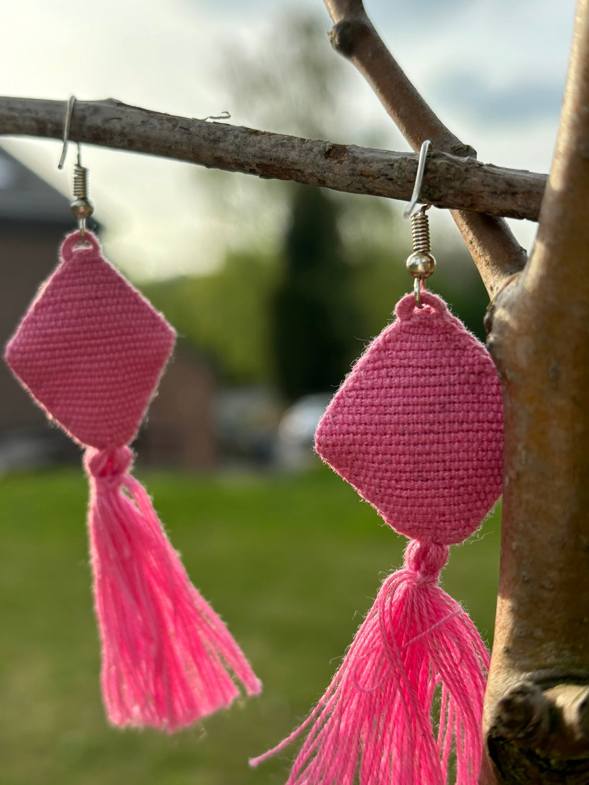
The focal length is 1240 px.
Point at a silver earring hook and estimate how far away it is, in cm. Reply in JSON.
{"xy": [79, 176], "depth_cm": 16.2}
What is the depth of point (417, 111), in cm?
14.8
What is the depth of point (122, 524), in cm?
16.9
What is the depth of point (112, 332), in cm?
16.3
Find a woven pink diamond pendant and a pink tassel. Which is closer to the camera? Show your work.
Woven pink diamond pendant: at (421, 425), depth ~ 13.7 cm
Pink tassel: at (152, 612), depth ~ 17.1 cm
Depths: 13.7 < 17.1
Closer: woven pink diamond pendant
